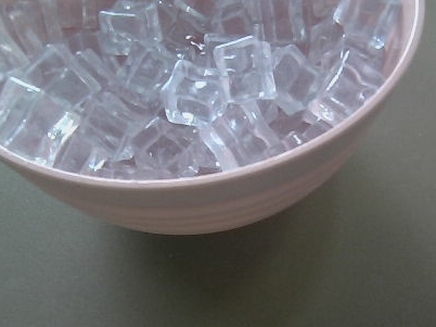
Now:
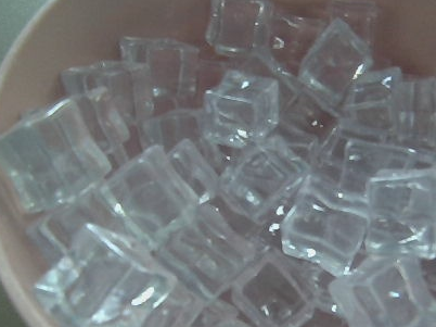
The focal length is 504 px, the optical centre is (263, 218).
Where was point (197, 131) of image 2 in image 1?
[99, 48]
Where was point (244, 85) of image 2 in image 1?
[131, 7]
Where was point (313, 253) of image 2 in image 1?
[189, 118]
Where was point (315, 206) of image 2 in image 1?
[188, 85]
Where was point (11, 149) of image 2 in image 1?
out of view
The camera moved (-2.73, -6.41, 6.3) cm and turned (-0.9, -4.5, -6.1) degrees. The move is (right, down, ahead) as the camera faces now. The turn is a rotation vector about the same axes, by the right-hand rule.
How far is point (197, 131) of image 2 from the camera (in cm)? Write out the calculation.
Match in image 1: (99, 48)
Lens distortion: small
Corrected for the turn = (99, 48) rotated by (0.9, 4.5, 6.1) degrees = (160, 29)
Parallax in y = 29 - 131 = -102 px
Pixels from centre = 29 - 218 = -189 px
Depth = (focal length * move down - pixels from centre * move ahead) / parallax = (504 * (-6.41) - (-189) * 6.3) / (-102) = (-3230.64 - (-1190.7)) / (-102) = -2039.94 / (-102) = 20.0 cm
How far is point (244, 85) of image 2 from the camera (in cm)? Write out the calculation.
Match in image 1: (131, 7)
Lens distortion: small
Corrected for the turn = (131, 7) rotated by (0.9, 4.5, 6.1) degrees = (195, -10)
Parallax in y = -10 - 85 = -95 px
Pixels from centre = -10 - 218 = -228 px
Depth = (focal length * move down - pixels from centre * move ahead) / parallax = (504 * (-6.41) - (-228) * 6.3) / (-95) = (-3230.64 - (-1436.4)) / (-95) = -1794.24 / (-95) = 18.9 cm
